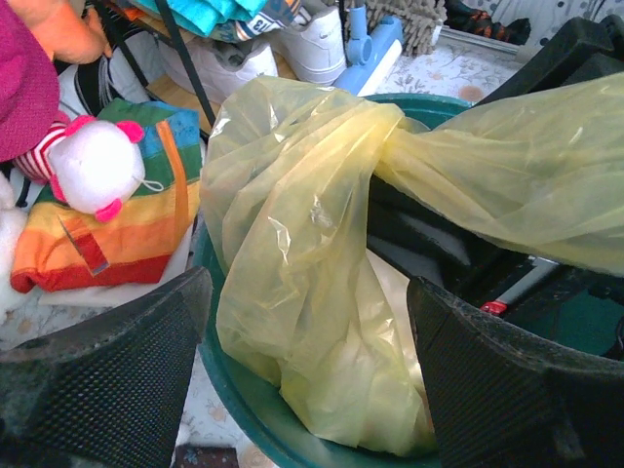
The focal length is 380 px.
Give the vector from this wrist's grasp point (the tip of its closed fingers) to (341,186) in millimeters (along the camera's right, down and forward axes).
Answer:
(13, -36, -2)

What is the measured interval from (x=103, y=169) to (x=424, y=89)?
0.503 meters

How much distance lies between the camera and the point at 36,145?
1.572 feet

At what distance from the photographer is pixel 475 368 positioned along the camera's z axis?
8.9 cm

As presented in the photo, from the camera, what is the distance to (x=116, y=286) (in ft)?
1.533

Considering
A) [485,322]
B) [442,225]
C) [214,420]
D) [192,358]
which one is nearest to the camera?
[485,322]

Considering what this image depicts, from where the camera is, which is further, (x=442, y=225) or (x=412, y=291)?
(x=442, y=225)

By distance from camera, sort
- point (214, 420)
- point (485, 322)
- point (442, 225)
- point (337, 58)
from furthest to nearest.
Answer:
point (337, 58) → point (214, 420) → point (442, 225) → point (485, 322)

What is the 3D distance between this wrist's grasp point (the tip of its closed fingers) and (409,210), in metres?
0.056

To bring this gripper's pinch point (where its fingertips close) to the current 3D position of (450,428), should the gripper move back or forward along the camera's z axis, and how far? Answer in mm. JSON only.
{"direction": "back", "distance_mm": 46}

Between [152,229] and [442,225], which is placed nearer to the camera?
[442,225]

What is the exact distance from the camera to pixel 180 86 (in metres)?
0.625

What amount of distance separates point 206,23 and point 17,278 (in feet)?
1.233

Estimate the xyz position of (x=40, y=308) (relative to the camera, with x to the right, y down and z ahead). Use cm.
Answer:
(-36.7, 9.3, 50.5)

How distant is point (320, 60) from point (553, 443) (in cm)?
57.1

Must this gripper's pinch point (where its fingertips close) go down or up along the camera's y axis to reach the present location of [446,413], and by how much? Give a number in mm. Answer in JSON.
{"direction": "down", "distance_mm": 34}

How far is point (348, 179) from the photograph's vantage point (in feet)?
0.486

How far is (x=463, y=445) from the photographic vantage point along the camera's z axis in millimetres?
95

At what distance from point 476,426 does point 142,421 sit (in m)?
0.082

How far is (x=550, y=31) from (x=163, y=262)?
756 millimetres

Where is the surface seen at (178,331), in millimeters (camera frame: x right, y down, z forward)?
(-42, 29, 119)

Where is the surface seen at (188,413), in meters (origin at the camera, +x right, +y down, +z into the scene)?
(-0.142, 0.200, 0.433)

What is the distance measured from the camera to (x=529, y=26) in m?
0.673

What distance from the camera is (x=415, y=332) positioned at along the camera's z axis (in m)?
0.139

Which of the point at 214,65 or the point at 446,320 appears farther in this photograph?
the point at 214,65

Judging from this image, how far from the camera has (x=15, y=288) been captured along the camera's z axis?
0.465m

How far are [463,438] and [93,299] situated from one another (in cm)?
47.6
